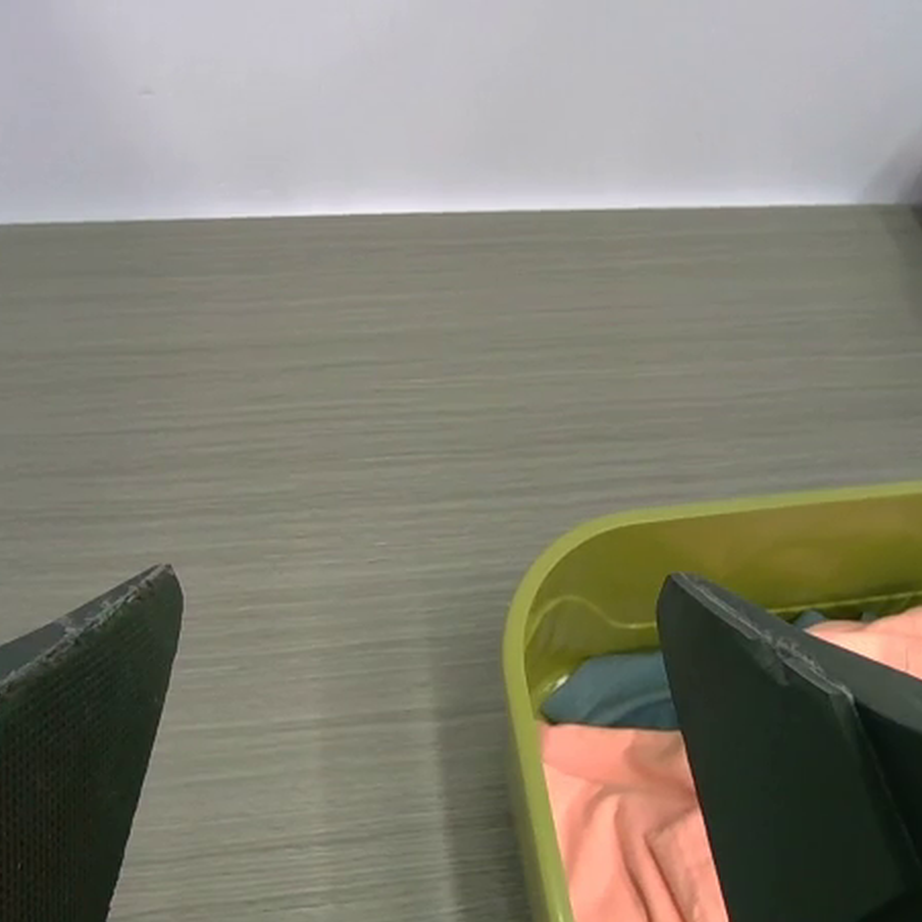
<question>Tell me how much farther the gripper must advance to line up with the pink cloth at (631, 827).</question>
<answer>roughly 3.9cm</answer>
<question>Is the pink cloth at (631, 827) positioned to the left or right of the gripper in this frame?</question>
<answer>right</answer>
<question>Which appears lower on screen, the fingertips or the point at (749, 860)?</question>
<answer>the point at (749, 860)</answer>
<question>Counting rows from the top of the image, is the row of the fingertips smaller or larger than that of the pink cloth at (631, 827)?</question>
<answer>smaller</answer>
